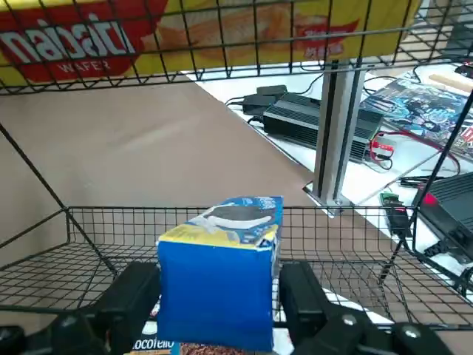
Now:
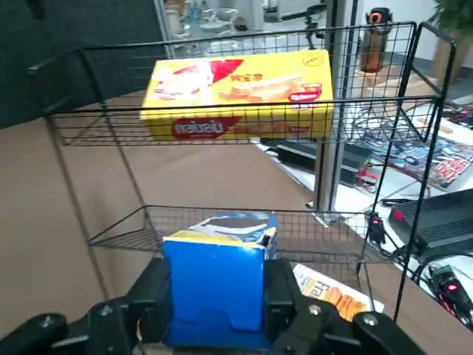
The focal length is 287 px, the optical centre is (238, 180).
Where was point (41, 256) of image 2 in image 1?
out of view
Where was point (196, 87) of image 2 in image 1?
out of view
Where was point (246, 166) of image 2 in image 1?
[225, 140]
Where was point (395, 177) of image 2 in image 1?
[410, 148]
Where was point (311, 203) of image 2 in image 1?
[310, 186]
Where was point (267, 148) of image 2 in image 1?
[251, 117]
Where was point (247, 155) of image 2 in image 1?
[226, 127]
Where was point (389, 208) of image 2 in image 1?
[413, 190]
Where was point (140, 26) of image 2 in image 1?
out of view
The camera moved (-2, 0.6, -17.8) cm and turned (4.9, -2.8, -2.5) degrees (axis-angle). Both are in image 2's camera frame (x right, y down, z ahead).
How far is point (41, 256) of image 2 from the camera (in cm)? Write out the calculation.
Match in image 1: out of view, so can't triangulate
Estimated depth: about 67.8 cm
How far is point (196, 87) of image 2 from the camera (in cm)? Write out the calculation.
Match in image 1: out of view, so can't triangulate
Estimated depth: about 31.2 cm
